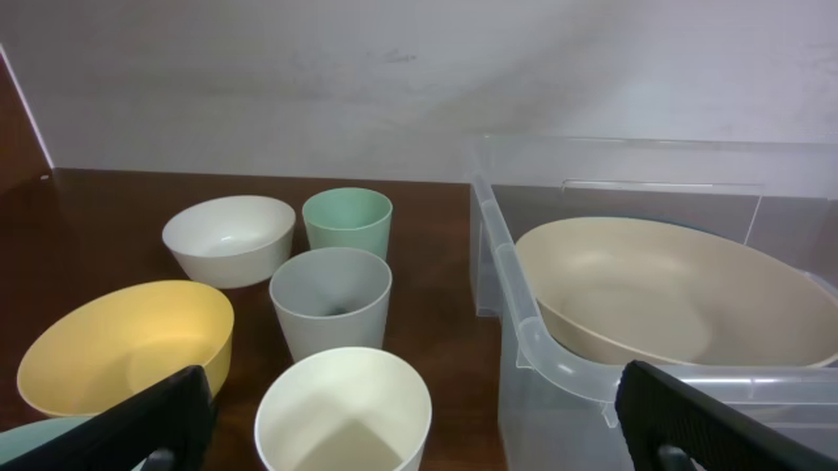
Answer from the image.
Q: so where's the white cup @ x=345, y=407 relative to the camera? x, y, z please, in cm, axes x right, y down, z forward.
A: (-4.2, 9.4, 23.2)
